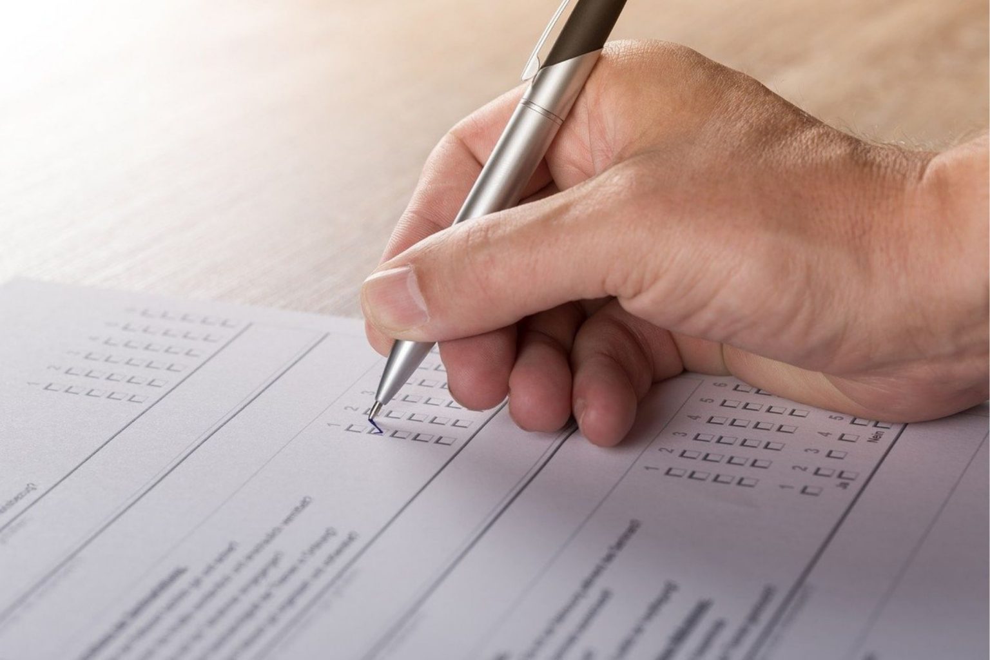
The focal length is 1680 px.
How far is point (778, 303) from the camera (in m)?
0.32
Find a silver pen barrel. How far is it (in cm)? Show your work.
Location: (503, 180)
Endpoints: (369, 415), (586, 53)
Span in the image = √((586 − 369)² + (415 − 53)²) = 422 px
True span ≈ 9.3 cm
Depth = focal length × true span ÷ span in the image = 1680 × 9.3 ÷ 422 = 37.0 cm
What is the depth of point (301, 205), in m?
0.48
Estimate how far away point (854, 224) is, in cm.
32.0
